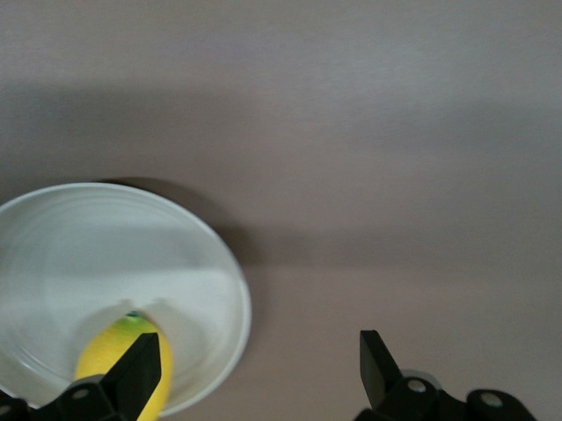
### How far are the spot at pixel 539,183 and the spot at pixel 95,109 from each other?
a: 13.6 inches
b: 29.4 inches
a

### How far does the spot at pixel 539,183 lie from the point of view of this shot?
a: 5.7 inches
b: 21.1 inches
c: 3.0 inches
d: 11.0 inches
d

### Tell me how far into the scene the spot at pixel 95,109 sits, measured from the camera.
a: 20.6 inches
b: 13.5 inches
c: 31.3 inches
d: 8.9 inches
d

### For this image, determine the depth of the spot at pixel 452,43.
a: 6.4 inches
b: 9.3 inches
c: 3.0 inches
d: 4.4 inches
b

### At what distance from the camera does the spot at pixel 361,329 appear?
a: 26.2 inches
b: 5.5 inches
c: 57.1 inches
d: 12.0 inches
d

